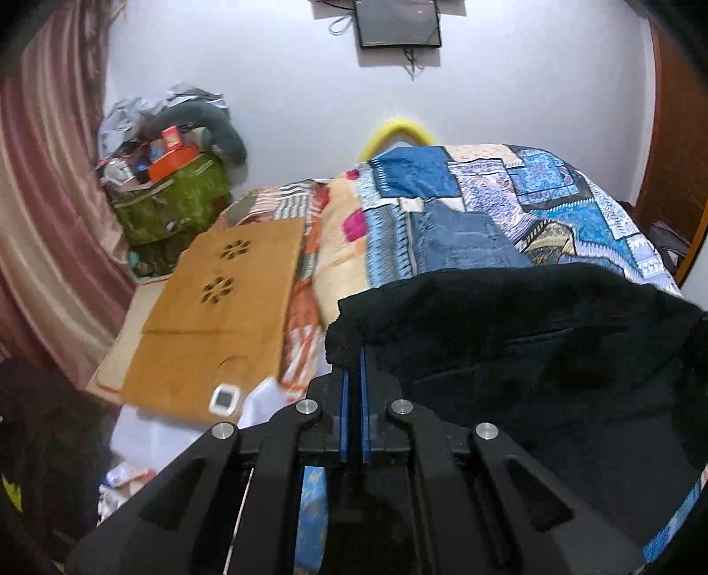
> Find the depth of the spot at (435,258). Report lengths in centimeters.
About 46.2 centimeters.
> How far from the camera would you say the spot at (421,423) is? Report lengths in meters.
About 0.066 meters.
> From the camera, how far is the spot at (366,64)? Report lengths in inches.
About 39.9 inches.
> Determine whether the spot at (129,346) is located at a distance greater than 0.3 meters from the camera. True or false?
True.
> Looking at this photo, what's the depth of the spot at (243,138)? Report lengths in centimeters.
About 126.2 centimeters.
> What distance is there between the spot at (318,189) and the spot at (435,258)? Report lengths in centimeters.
About 52.1 centimeters.
